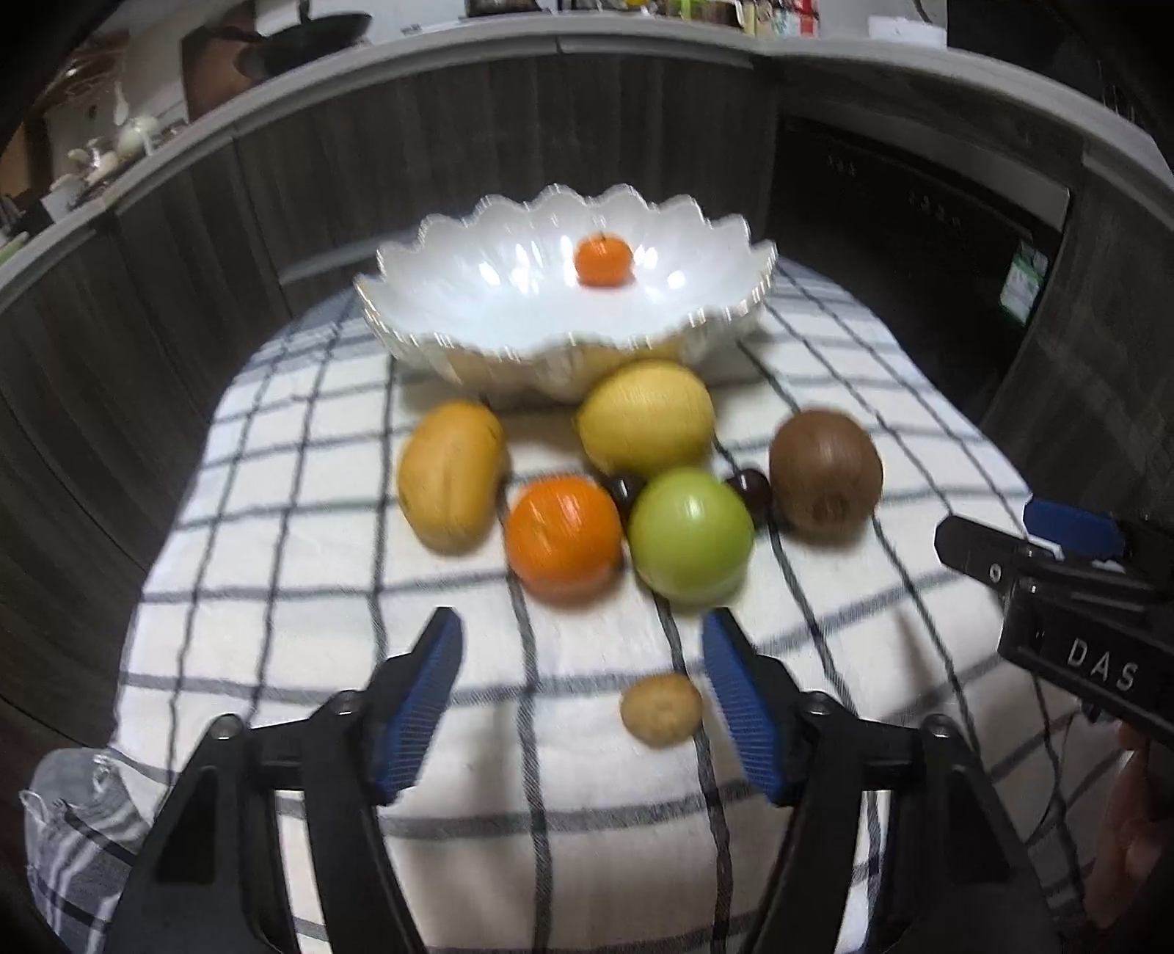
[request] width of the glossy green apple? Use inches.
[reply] 1.9
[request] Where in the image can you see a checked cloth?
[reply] (309,661)
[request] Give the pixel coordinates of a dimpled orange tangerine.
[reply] (563,538)
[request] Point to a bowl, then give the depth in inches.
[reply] (441,309), 12.2 inches
